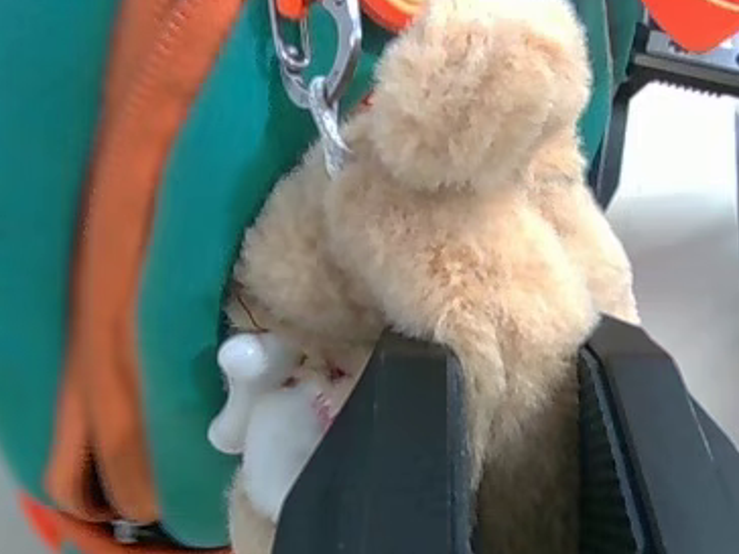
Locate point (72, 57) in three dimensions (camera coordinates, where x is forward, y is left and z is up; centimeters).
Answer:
(8.7, 3.1, 2.3)

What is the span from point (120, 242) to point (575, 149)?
54mm

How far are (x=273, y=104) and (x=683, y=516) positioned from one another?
61mm

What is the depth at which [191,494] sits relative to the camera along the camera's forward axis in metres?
0.116

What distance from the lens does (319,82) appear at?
89mm

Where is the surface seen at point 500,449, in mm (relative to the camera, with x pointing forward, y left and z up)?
(79, -13, -17)

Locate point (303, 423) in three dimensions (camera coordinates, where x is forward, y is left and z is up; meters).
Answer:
(0.093, 0.007, -0.017)

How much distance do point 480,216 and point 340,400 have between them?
0.092 ft

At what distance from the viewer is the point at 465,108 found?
74 millimetres

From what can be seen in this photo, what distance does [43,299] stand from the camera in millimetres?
102

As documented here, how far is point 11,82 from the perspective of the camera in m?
0.088

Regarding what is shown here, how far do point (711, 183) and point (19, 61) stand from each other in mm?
327

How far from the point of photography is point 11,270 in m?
0.099

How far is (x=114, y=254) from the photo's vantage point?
0.098 meters

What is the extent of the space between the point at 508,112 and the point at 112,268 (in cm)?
5.2

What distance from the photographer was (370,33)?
91 mm

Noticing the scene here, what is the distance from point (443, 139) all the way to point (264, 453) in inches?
1.70

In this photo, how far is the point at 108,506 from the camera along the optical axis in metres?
0.121

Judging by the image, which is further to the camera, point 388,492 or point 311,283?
point 311,283
